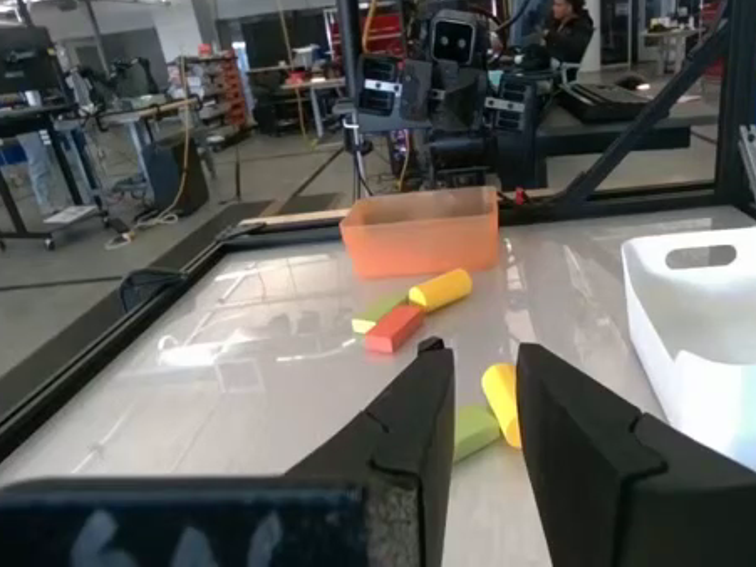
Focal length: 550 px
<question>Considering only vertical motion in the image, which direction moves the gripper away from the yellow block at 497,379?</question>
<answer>up</answer>
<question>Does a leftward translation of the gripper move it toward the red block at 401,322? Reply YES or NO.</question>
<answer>YES.</answer>
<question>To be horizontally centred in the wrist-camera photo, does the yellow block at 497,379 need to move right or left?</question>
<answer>left</answer>
